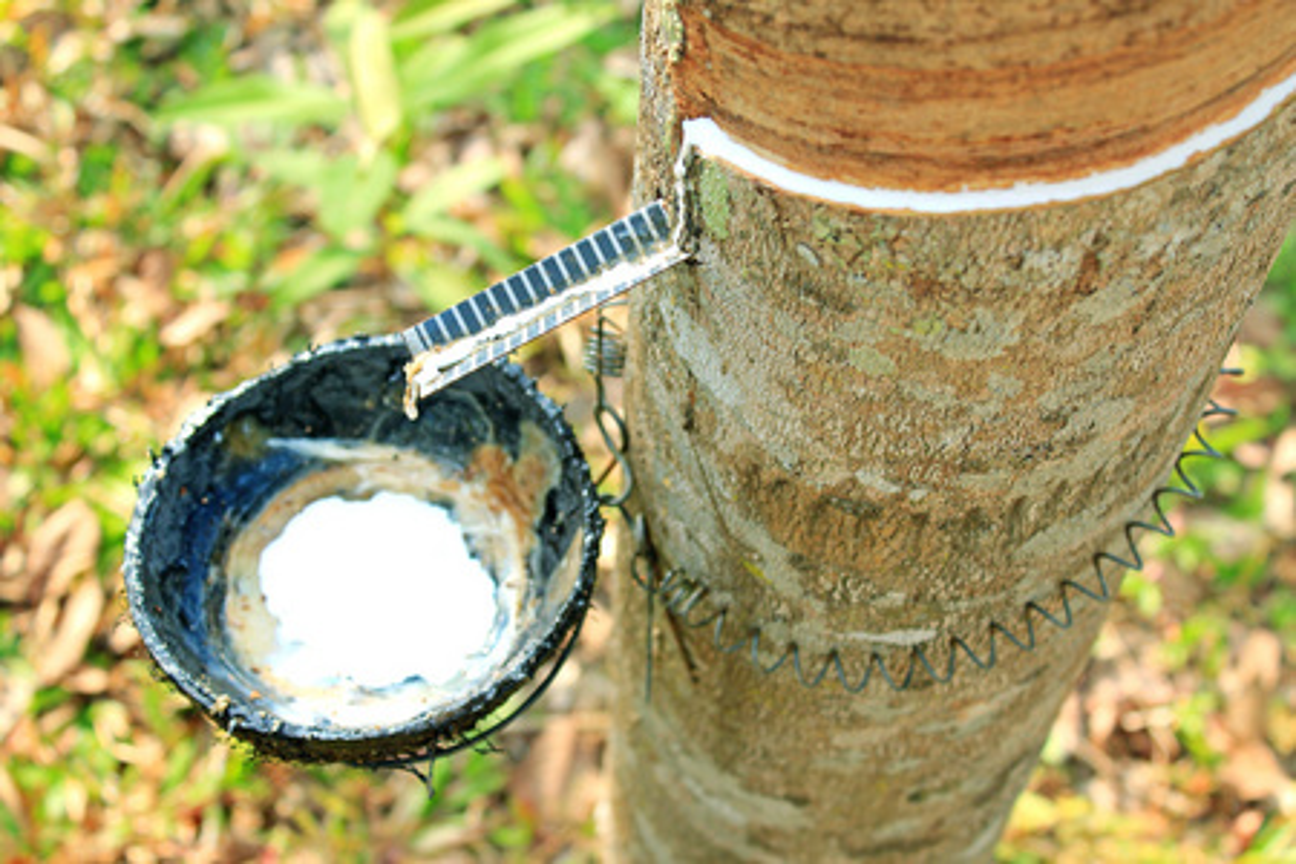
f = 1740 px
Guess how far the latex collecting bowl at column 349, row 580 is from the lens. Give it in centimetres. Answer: around 45.7 centimetres
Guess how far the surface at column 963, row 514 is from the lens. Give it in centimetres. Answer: around 35.6 centimetres
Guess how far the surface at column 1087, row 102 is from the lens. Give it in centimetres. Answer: around 29.6 centimetres
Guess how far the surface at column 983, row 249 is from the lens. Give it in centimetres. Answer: around 31.2 centimetres
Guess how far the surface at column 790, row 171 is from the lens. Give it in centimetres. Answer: around 31.6 centimetres
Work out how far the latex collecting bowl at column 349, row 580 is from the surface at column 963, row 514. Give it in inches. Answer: around 7.0 inches
